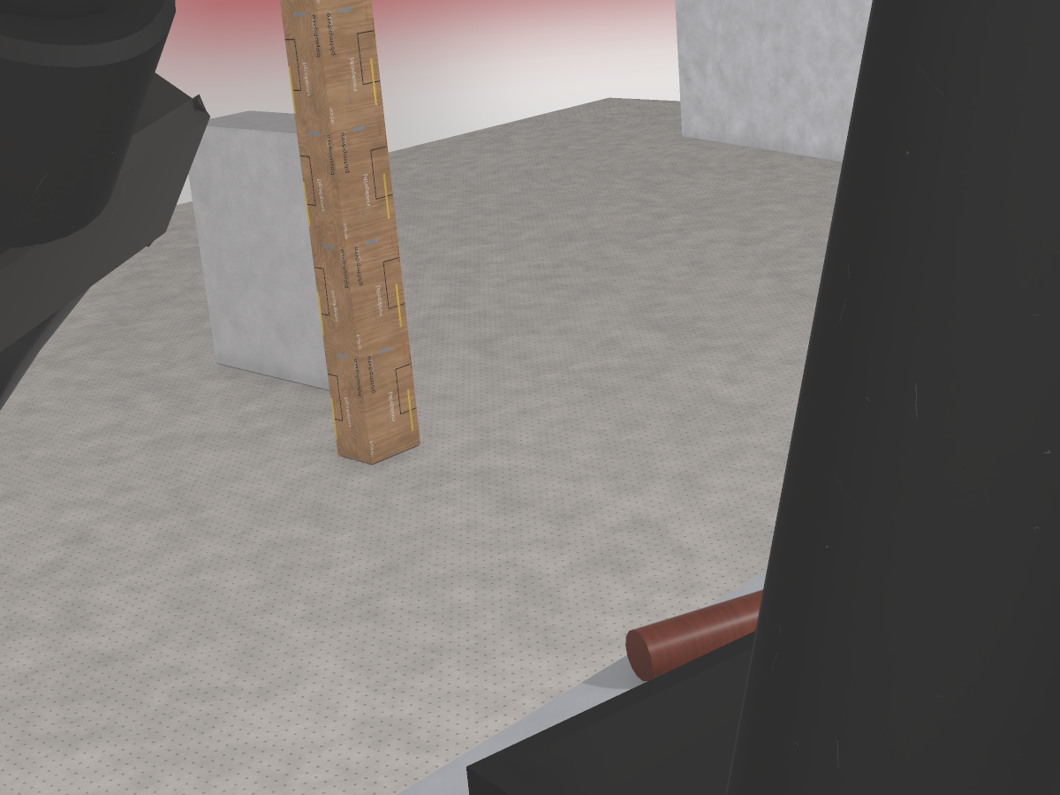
> Would you say the point at (214, 155) or the point at (453, 564) is farther from the camera? Use a full sentence.
Between the point at (214, 155) and the point at (453, 564), the more distant from the lens is the point at (214, 155).
> Which sits closer to the camera, the point at (504, 506) or the point at (201, 352), in this frame? Use a full sentence.
Between the point at (504, 506) and the point at (201, 352), the one that comes first in depth is the point at (504, 506).
> farther from camera: the point at (551, 717) or the point at (578, 765)? Use a full sentence.
Comparing the point at (551, 717) with the point at (578, 765), the object at greater depth is the point at (551, 717).
> For this image, determine the depth of the point at (634, 731). I need it in feet. Use a full sentence.
The point at (634, 731) appears at a camera distance of 1.7 feet.
> How far from the point at (453, 564) is the point at (578, 765), in feet? Use a full sentence.
The distance separating the point at (578, 765) and the point at (453, 564) is roughly 6.3 feet.
